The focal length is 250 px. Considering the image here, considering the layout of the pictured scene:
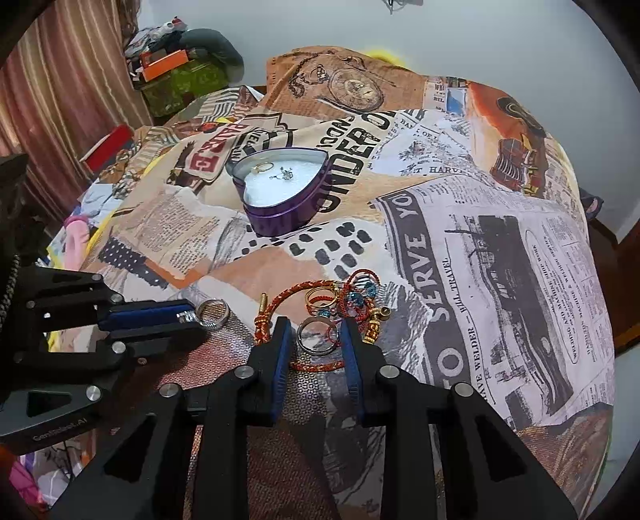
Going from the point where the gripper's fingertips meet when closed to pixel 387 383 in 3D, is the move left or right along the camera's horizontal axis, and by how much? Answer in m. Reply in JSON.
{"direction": "right", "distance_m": 0.023}

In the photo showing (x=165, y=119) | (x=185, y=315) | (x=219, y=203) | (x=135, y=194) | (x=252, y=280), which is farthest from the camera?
(x=165, y=119)

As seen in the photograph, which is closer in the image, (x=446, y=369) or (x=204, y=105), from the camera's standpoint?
(x=446, y=369)

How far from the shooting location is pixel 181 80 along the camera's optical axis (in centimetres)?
100.0

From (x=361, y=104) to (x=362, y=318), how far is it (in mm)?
496

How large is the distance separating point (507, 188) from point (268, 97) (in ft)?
1.589

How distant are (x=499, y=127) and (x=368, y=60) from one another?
37.1cm

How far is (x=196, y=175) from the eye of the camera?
28.0cm

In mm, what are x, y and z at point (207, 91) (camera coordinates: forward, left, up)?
(1204, 680, 1116)

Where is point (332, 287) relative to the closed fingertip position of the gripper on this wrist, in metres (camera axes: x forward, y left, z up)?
(0.012, -0.011, 0.023)

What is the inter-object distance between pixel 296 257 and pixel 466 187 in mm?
167

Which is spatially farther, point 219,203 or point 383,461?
point 219,203

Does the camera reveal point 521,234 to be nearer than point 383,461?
No

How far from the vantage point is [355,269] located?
14.7 centimetres

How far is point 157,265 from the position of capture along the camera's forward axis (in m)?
0.199

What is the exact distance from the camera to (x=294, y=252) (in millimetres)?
158

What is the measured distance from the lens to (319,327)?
0.412ft

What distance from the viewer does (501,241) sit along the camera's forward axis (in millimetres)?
162

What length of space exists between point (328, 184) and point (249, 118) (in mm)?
357

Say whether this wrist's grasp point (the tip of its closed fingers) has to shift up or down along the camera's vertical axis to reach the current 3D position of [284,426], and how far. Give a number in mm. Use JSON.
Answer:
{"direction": "down", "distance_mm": 33}

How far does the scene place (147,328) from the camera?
0.325 feet

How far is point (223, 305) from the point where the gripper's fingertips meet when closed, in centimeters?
5.4

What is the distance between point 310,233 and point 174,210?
0.174 m

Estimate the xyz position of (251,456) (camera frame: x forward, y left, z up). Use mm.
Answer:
(76, 25, -79)

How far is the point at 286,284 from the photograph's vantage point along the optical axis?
14.4 cm

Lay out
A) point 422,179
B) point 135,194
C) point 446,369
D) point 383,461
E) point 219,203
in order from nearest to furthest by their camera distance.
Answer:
point 383,461, point 446,369, point 422,179, point 219,203, point 135,194

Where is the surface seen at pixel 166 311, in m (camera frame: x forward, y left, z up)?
(0.118, 0.080, -0.026)
